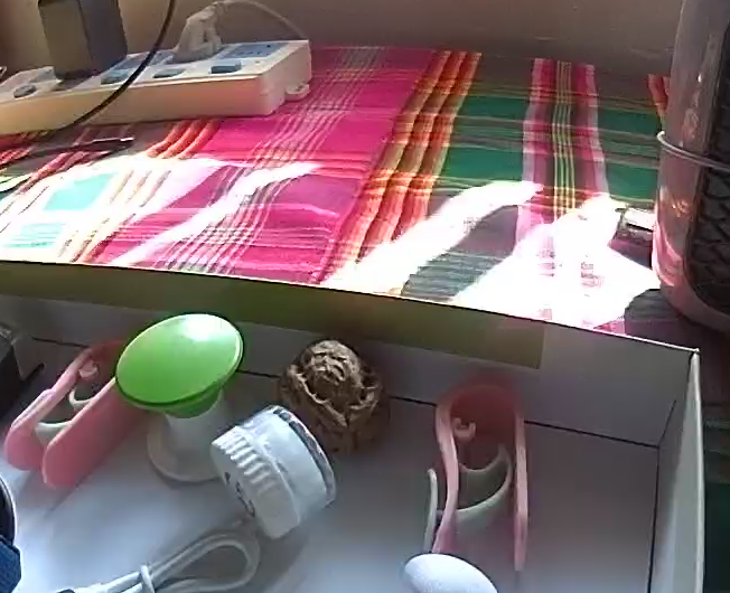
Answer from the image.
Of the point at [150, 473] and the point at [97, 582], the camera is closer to the point at [97, 582].
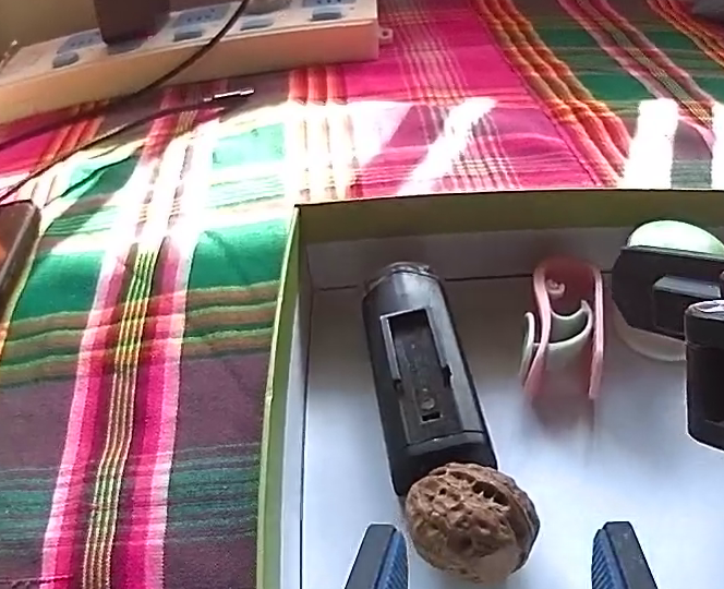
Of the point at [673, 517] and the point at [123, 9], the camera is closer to the point at [673, 517].
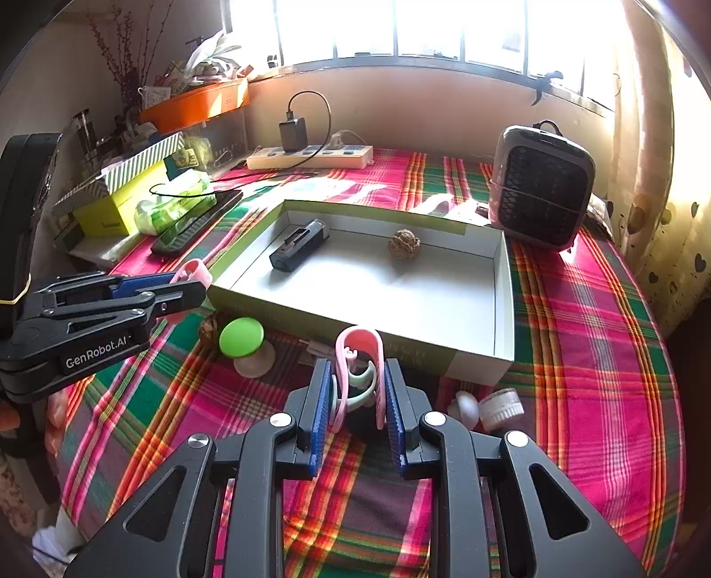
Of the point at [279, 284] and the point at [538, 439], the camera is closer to the point at [538, 439].
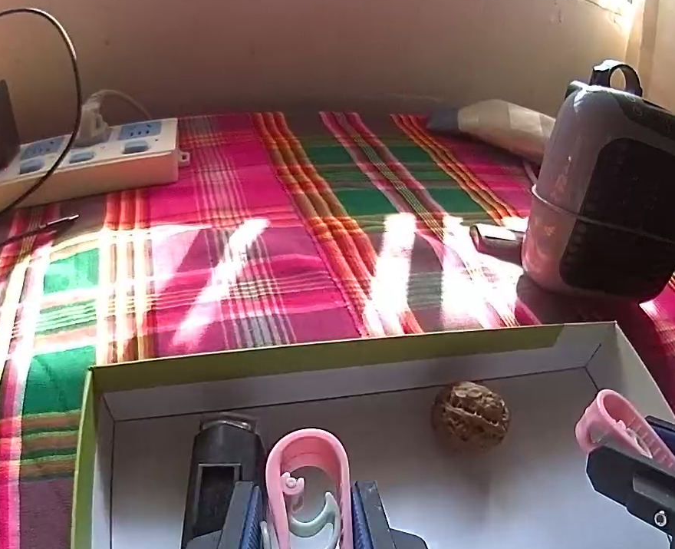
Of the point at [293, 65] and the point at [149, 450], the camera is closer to the point at [149, 450].
